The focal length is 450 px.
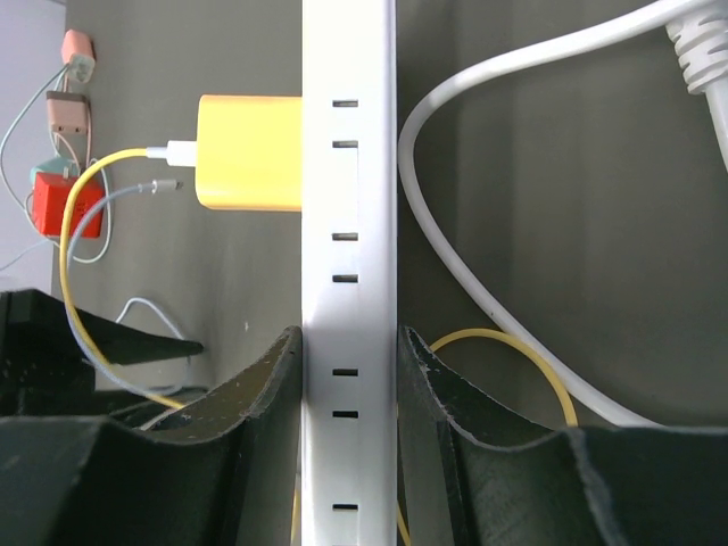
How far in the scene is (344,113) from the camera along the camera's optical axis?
0.145m

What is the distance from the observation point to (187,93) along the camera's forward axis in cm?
36.7

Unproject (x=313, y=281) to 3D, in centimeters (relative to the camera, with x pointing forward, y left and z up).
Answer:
(14.2, 1.6, -0.2)

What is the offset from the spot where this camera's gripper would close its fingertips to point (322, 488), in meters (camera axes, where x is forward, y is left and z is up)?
(-0.009, 0.009, -0.047)

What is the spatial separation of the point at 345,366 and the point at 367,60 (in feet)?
0.325

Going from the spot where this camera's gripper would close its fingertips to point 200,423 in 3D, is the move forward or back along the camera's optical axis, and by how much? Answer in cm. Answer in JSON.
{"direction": "back", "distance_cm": 7.6}

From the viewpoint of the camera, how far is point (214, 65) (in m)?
0.335

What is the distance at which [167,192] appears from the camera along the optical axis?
0.391 m

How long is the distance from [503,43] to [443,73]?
2.8cm

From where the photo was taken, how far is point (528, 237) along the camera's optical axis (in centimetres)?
16.4

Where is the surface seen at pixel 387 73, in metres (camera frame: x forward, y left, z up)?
(0.145, -0.008, 0.066)

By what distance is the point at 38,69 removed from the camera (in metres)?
0.700

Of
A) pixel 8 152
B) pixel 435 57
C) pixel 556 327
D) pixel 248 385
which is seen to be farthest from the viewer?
pixel 8 152

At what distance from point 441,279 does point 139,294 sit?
1.164 feet

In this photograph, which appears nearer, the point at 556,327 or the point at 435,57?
the point at 556,327

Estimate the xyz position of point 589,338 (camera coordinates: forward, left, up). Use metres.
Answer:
(0.149, -0.076, -0.021)

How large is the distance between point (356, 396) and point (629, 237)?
0.100 metres

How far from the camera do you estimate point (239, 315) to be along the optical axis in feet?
1.001

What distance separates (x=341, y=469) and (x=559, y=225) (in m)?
0.110

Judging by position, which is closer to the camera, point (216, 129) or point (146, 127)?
point (216, 129)

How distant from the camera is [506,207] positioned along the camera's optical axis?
170 millimetres

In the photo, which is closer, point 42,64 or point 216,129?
point 216,129

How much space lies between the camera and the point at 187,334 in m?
0.361

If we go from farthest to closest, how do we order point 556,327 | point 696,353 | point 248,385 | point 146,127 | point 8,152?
point 8,152 > point 146,127 > point 556,327 > point 696,353 > point 248,385

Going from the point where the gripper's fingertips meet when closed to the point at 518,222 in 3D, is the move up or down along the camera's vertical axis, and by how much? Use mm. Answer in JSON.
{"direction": "up", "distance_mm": 41}

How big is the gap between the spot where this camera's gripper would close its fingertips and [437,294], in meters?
0.057

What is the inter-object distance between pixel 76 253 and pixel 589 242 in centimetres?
65.1
